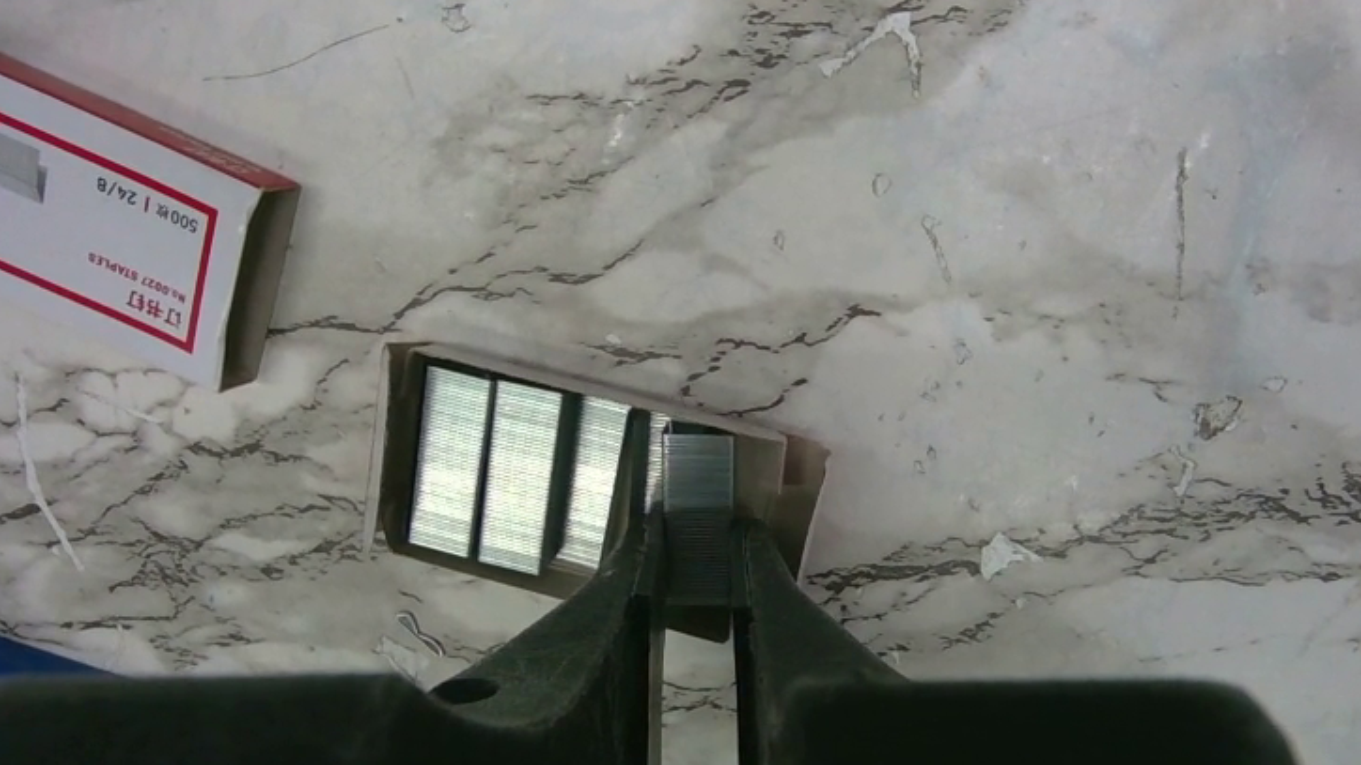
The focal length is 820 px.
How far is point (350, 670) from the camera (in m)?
0.17
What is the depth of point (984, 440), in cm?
14.4
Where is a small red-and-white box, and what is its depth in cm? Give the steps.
Location: (108, 220)
Opposite edges: (48, 314), (133, 111)
Span in the image = sqrt((133 - 48)^2 + (314 - 111)^2) = 220 px
True span ≈ 4.0 cm
Distance from the camera = focal length * true span / span in the image = 820 * 4.0 / 220 = 14.9 cm
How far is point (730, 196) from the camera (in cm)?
13.6
